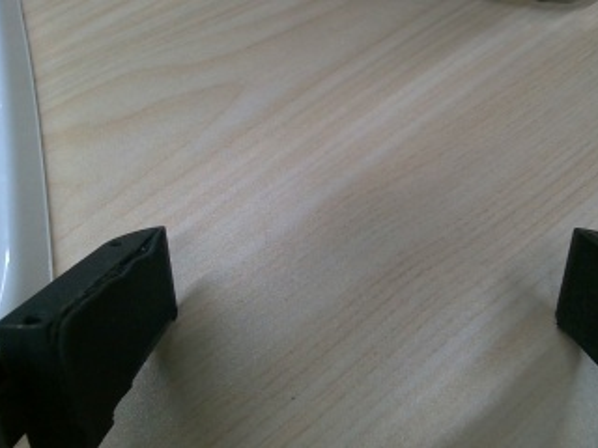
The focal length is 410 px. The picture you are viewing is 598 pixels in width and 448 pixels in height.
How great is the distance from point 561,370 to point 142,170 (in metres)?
0.123

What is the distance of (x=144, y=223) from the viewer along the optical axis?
116 mm

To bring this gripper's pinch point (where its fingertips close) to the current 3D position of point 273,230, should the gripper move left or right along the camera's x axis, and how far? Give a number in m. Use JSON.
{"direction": "left", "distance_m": 0.025}

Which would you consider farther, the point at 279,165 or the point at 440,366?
the point at 279,165

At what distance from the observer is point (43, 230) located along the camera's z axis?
0.115 m

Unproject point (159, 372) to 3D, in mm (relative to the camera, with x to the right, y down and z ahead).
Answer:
(-33, 35, 98)

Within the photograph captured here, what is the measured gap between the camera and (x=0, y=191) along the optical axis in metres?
0.116

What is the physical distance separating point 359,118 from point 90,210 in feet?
0.273

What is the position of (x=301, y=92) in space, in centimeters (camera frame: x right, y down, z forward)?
(0.1, -4.3, 13.2)

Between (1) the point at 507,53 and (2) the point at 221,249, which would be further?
(1) the point at 507,53

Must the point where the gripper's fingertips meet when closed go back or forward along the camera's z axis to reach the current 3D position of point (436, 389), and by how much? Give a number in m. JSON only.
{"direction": "back", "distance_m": 0.021}

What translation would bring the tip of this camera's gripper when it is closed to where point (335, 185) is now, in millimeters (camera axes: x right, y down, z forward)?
(-8, -19, 4)

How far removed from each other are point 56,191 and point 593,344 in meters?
0.140

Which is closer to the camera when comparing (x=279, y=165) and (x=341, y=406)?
(x=341, y=406)

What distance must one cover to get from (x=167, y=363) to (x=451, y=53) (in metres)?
0.129

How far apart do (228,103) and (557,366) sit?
0.118m

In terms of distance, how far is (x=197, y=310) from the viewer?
0.104 meters

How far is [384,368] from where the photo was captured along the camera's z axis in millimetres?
94

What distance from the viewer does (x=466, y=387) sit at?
0.298ft

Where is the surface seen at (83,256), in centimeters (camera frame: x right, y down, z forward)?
(-5.8, 0.9, 11.3)

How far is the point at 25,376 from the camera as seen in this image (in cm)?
5.8

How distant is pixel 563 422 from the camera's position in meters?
0.086

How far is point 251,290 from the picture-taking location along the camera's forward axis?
0.105m

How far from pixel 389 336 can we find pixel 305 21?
11.3 cm

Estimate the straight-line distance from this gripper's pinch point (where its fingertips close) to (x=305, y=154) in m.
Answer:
0.034
